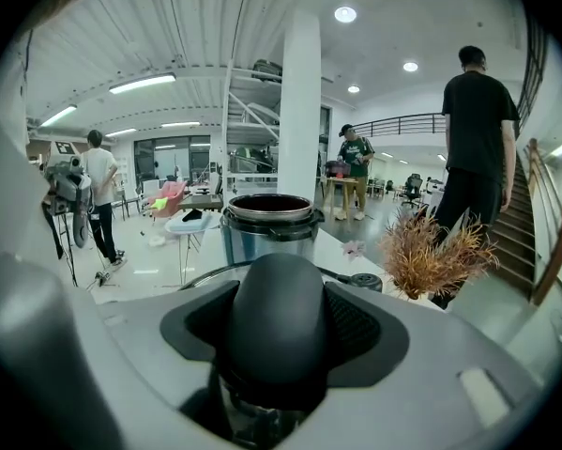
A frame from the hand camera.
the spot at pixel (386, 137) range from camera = 14.9 ft
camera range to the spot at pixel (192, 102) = 8.6 ft
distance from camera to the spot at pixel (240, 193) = 4.2 ft
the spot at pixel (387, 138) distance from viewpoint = 14.9 ft
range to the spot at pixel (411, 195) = 11.7 ft
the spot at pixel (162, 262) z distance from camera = 4.9 ft
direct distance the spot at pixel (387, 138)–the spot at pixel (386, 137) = 0.2 ft
